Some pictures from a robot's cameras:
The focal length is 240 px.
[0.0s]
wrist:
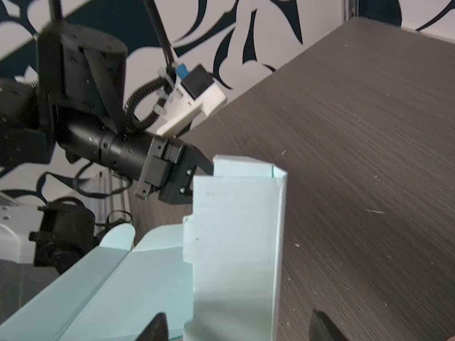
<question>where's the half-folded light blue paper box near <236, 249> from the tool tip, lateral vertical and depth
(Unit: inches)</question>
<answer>Left by 0.0 inches; up by 0.9 inches; forward by 0.6 inches.</answer>
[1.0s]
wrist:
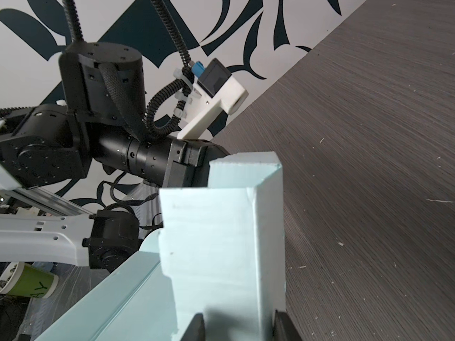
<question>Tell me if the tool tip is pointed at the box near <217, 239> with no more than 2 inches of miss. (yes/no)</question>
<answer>Yes.</answer>
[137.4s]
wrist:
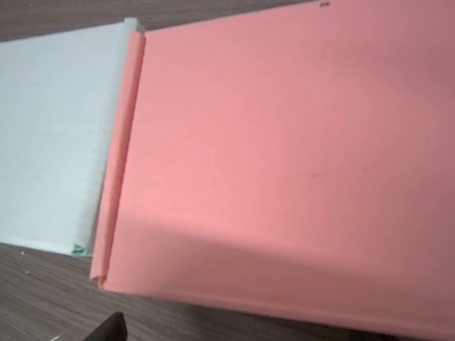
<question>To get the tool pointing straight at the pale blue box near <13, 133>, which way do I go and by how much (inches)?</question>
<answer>Left by 4.4 inches; up by 2.3 inches.</answer>
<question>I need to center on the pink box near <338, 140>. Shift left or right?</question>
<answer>Right.</answer>
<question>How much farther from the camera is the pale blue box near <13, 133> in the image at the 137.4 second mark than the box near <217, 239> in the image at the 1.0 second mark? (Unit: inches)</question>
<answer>1.5 inches.</answer>
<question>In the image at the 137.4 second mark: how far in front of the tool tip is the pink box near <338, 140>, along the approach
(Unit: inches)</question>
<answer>0.6 inches.</answer>
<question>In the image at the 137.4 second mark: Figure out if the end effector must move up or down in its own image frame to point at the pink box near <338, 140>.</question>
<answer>Up.</answer>
